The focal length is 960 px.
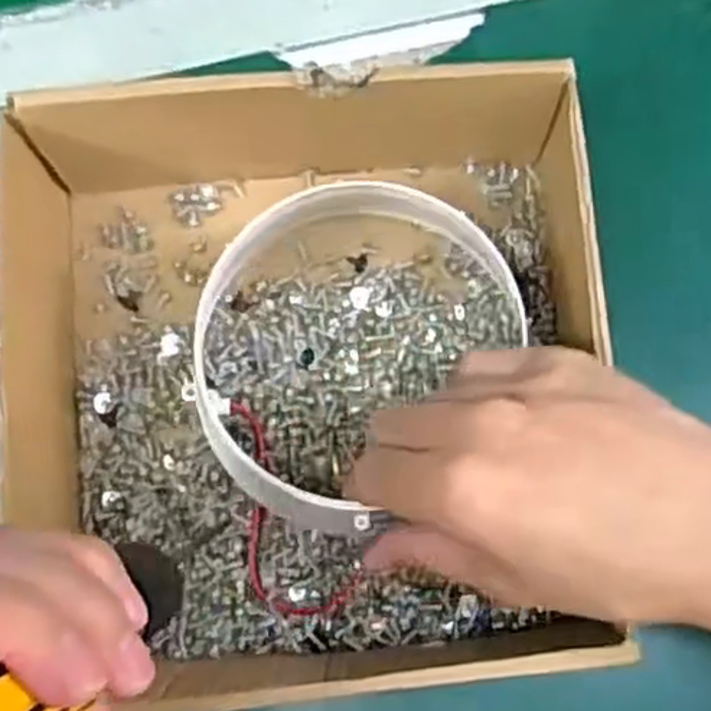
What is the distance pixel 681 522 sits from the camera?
0.853 feet

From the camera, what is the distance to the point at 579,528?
264 mm

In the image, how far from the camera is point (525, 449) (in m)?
0.267

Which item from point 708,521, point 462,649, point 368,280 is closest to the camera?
point 708,521

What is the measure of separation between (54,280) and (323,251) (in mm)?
102

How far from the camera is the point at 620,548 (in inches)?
10.34

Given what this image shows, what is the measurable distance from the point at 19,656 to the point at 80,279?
221mm

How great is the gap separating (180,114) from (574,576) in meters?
0.222

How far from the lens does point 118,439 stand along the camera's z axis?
37.4 centimetres

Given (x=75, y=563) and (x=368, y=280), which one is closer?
(x=75, y=563)

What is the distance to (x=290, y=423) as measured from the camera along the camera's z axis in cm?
37.1

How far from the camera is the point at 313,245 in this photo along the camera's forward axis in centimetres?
39.0

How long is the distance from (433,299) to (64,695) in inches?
8.92

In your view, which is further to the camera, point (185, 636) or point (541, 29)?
point (541, 29)

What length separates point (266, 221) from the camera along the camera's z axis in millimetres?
339

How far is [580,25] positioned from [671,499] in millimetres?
234

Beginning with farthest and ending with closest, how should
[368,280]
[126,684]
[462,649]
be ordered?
[368,280]
[462,649]
[126,684]

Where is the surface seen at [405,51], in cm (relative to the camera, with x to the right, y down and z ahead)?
(2.2, -12.8, 41.3)

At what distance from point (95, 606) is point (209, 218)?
21.1 cm

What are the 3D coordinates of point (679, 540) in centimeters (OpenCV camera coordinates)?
(9.0, 5.1, 26.0)

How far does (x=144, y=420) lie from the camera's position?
14.79 inches

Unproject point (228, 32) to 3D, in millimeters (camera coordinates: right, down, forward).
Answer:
(-52, -133, 411)
